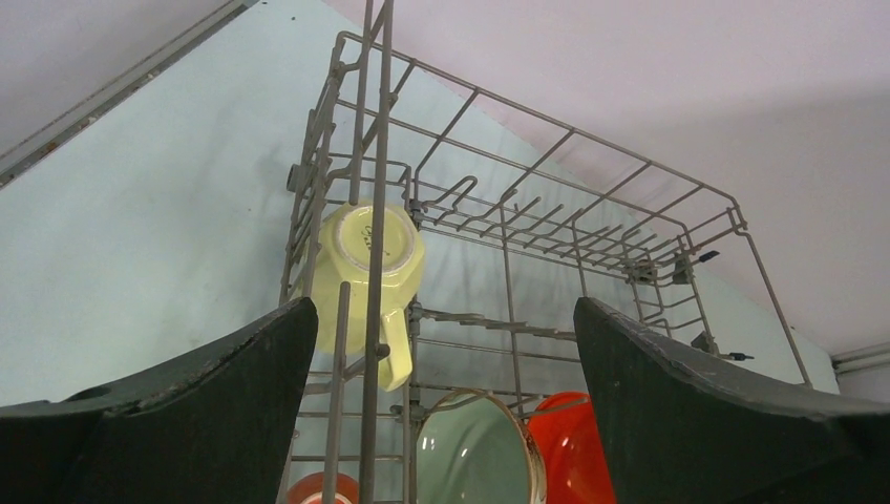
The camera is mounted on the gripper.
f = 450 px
Question: I'm trying to figure out where the pale yellow cup is compared to the tips of the gripper fingers. Can you give me x, y, z in millimeters? The axes follow the camera: x right, y down, z forward.
Answer: (-53, -28, 96)

